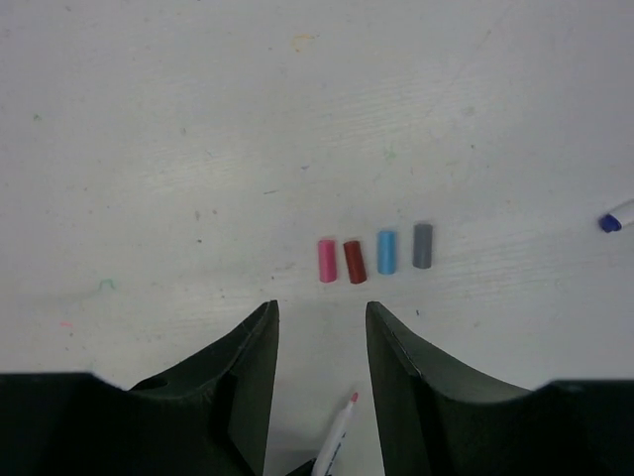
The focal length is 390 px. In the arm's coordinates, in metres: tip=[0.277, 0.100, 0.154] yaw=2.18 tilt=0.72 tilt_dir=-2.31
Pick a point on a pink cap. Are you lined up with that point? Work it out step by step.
Pink cap: pixel (327, 247)
Where the gripper would land if it went straight down: (360, 235)
Gap right in the picture ≈ -0.024 m
Gap up in the picture ≈ -0.009 m
Picture right, in the arm's axes = (cos(yaw), sin(yaw)) = (cos(2.18), sin(2.18)) = (-0.572, 0.820)
Picture up, in the arm's axes = (-sin(yaw), cos(yaw)) = (-0.820, -0.572)
Move = gap right · picture right + gap up · picture up = -0.024 · (-0.572, 0.820) + (-0.009) · (-0.820, -0.572) = (0.021, -0.015) m
Target = tip + move = (0.277, 0.100) + (0.021, -0.015) = (0.298, 0.085) m
Length of the move = √(0.021² + (-0.015)²) = 0.026 m
Lined up (within 0.02 m)? 0.026 ≥ 0.02, so no
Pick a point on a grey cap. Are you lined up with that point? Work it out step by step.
Grey cap: pixel (423, 230)
Where the gripper would land if it went straight down: (360, 235)
Gap right in the picture ≈ 0.044 m
Gap up in the picture ≈ 0.006 m
Picture right, in the arm's axes = (cos(yaw), sin(yaw)) = (cos(2.18), sin(2.18)) = (-0.572, 0.820)
Picture up, in the arm's axes = (-sin(yaw), cos(yaw)) = (-0.820, -0.572)
Move = gap right · picture right + gap up · picture up = 0.044 · (-0.572, 0.820) + 0.006 · (-0.820, -0.572) = (-0.030, 0.033) m
Target = tip + move = (0.277, 0.100) + (-0.030, 0.033) = (0.247, 0.133) m
Length of the move = √((-0.030)² + 0.033²) = 0.045 m
Lined up (within 0.02 m)? 0.045 ≥ 0.02, so no
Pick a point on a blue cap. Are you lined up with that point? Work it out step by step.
Blue cap: pixel (386, 240)
Where the gripper would land if it went straight down: (360, 235)
Gap right in the picture ≈ 0.019 m
Gap up in the picture ≈ -0.002 m
Picture right, in the arm's axes = (cos(yaw), sin(yaw)) = (cos(2.18), sin(2.18)) = (-0.572, 0.820)
Picture up, in the arm's axes = (-sin(yaw), cos(yaw)) = (-0.820, -0.572)
Move = gap right · picture right + gap up · picture up = 0.019 · (-0.572, 0.820) + (-0.002) · (-0.820, -0.572) = (-0.009, 0.017) m
Target = tip + move = (0.277, 0.100) + (-0.009, 0.017) = (0.268, 0.117) m
Length of the move = √((-0.009)² + 0.017²) = 0.019 m
Lined up (within 0.02 m)? 0.019 < 0.02, so yes
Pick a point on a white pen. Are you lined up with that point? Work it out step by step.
White pen: pixel (329, 451)
Where the gripper would land if it went straight down: (360, 235)
Gap right in the picture ≈ -0.024 m
Gap up in the picture ≈ -0.182 m
Picture right, in the arm's axes = (cos(yaw), sin(yaw)) = (cos(2.18), sin(2.18)) = (-0.572, 0.820)
Picture up, in the arm's axes = (-sin(yaw), cos(yaw)) = (-0.820, -0.572)
Move = gap right · picture right + gap up · picture up = -0.024 · (-0.572, 0.820) + (-0.182) · (-0.820, -0.572) = (0.163, 0.084) m
Target = tip + move = (0.277, 0.100) + (0.163, 0.084) = (0.440, 0.184) m
Length of the move = √(0.163² + 0.084²) = 0.183 m
Lined up (within 0.02 m)? 0.183 ≥ 0.02, so no
